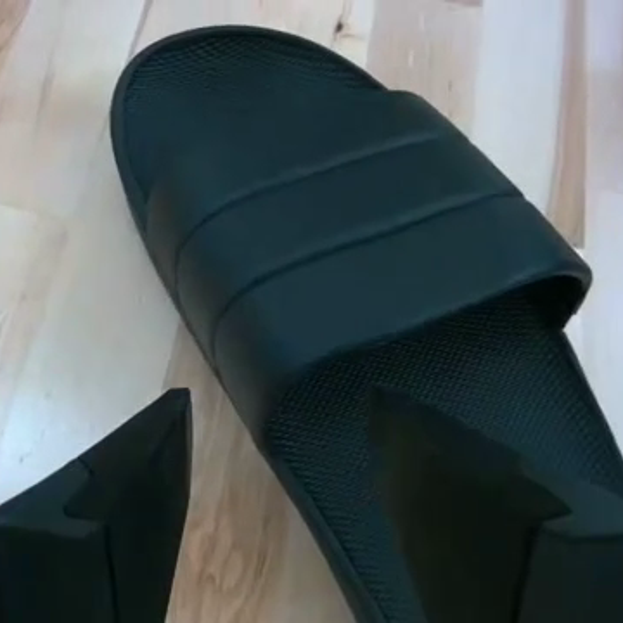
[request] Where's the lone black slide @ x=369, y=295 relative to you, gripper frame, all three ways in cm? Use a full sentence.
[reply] The fingertips will meet the lone black slide @ x=369, y=295 after a gripper-frame move of 2.0 centimetres right, 1.7 centimetres up and 2.5 centimetres forward.
